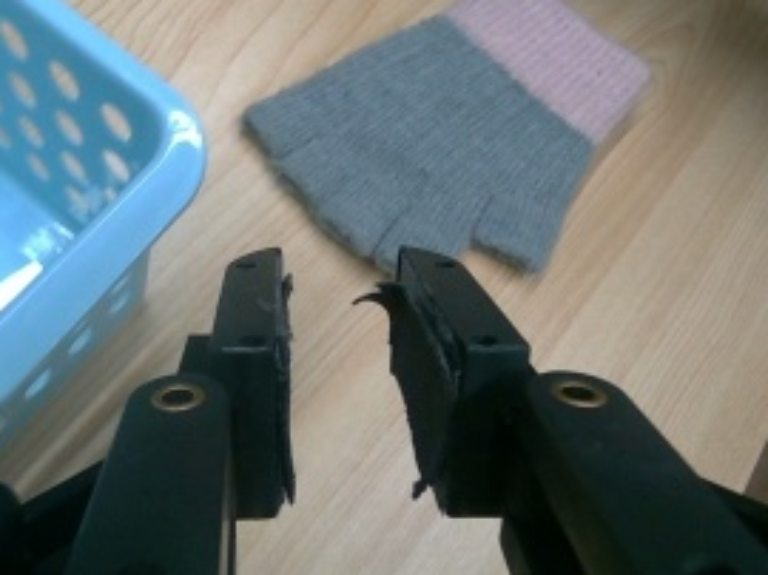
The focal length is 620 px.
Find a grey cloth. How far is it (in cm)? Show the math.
Location: (430, 160)
Opposite edges: (325, 71), (548, 261)
Size in the image = √((548 − 325)² + (261 − 71)²) = 293 px
Real size ≈ 11.2 cm
Distance from the camera = focal length × real size ÷ size in the image = 620 × 11.2 ÷ 293 = 23.7 cm
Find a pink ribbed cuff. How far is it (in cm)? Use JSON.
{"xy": [573, 66], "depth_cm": 27.4}
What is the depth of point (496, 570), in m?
0.19
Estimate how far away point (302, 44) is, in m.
0.24
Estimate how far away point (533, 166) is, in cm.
24.7
